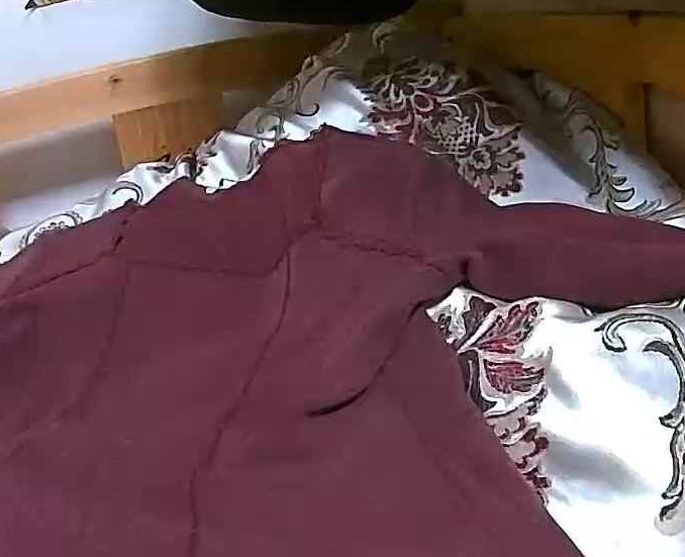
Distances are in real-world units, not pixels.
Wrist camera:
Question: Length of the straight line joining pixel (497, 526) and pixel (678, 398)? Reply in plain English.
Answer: Pixel (678, 398) lies at a distance from pixel (497, 526) of about 96 mm.

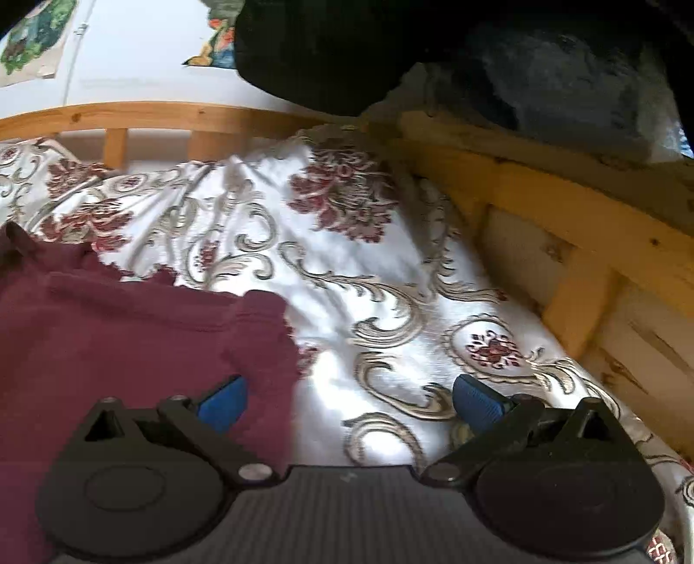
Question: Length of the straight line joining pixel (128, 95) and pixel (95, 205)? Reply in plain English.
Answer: Pixel (95, 205) lies at a distance from pixel (128, 95) of about 324 mm.

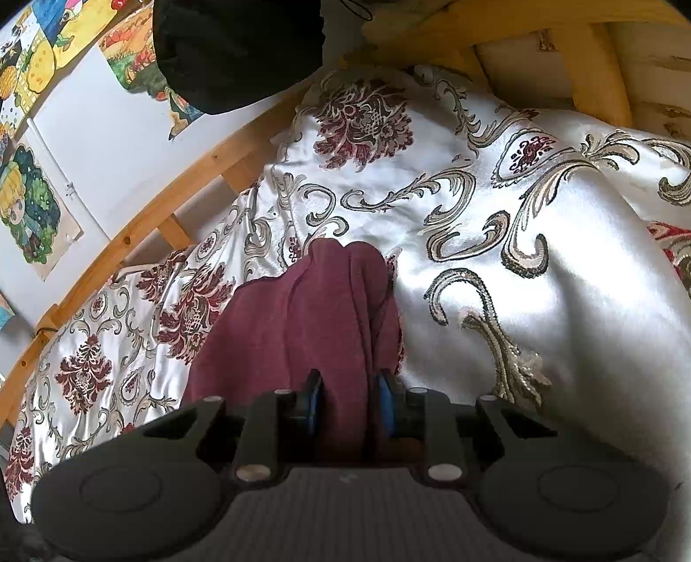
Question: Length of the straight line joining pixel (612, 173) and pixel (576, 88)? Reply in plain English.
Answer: Pixel (576, 88) lies at a distance from pixel (612, 173) of about 88 mm.

